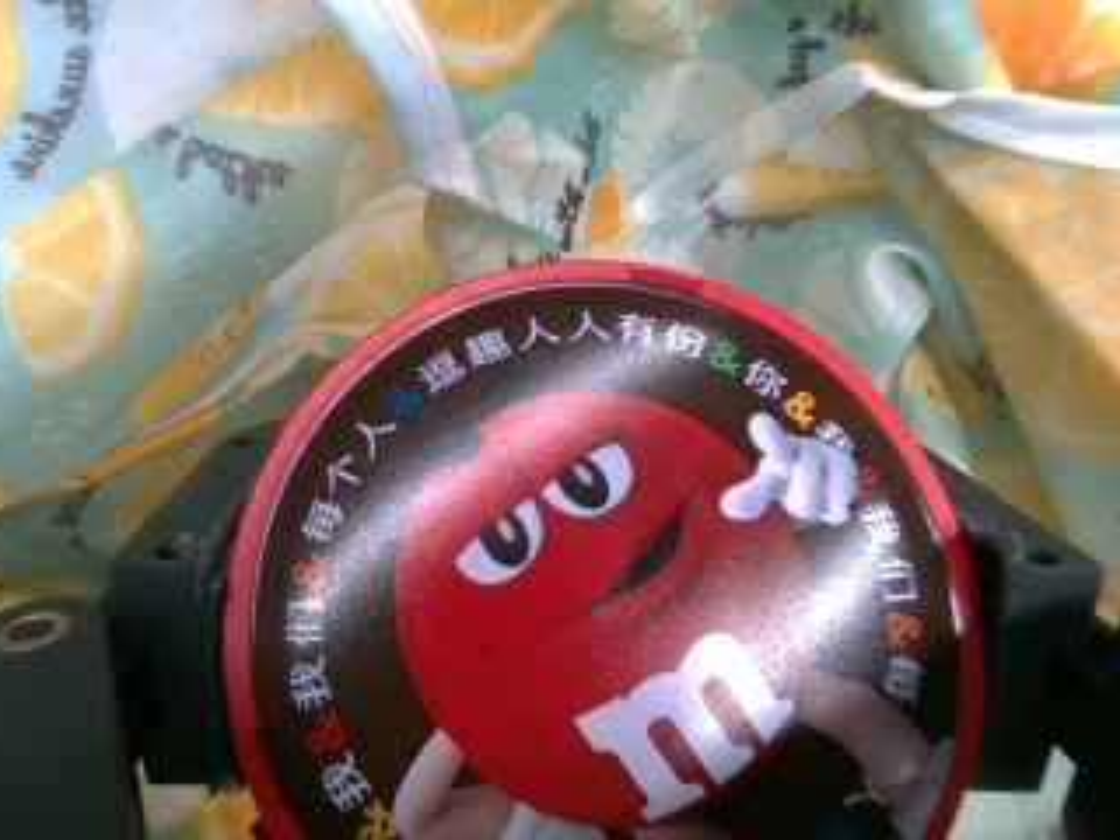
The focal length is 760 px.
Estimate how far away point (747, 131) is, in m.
0.133
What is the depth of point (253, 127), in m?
0.092
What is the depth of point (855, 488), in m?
0.071
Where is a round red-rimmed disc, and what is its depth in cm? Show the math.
Pixel: (600, 561)
Edges: (235, 552), (963, 548)
Size in the image = sqrt((963 - 235)**2 + (552 - 548)**2) = 728 px
Physical size ~ 6.7 cm
Distance from the camera = focal length * physical size / size in the image = 760 * 6.7 / 728 = 7.0 cm
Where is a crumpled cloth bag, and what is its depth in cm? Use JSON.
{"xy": [99, 264], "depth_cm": 9.1}
